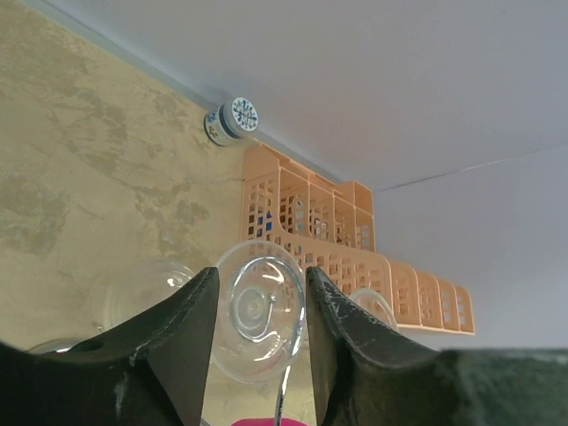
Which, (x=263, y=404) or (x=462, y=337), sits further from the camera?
(x=462, y=337)

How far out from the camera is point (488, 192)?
33.63 inches

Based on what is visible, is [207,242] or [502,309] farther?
[502,309]

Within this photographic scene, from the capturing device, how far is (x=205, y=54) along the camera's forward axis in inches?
22.45

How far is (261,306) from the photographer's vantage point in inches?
7.38

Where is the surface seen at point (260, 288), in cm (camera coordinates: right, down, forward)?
(-1.2, 3.8, 18.8)

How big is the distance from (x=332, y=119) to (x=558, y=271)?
54.5 cm

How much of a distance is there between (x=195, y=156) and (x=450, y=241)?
2.073 feet

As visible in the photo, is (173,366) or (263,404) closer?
(173,366)

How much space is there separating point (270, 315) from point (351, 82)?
1.732 ft

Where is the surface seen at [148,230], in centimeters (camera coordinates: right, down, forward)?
(-18.8, 2.4, 51.5)

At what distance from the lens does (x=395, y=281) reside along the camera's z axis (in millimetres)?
520

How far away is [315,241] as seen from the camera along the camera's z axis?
0.534 metres

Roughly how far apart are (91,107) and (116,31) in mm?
130

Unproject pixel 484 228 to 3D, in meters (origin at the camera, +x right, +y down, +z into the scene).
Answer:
(0.457, 0.035, 0.844)

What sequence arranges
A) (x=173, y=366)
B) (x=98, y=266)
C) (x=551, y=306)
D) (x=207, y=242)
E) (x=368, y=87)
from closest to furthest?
(x=173, y=366)
(x=98, y=266)
(x=207, y=242)
(x=368, y=87)
(x=551, y=306)

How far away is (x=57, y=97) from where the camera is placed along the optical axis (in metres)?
0.457

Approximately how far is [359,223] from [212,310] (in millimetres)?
737

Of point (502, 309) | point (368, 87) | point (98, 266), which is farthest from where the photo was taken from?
point (502, 309)

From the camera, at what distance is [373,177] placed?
0.975m

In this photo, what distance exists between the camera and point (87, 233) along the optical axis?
452mm

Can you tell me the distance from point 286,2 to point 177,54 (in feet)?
0.632

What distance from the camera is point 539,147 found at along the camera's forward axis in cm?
79.8
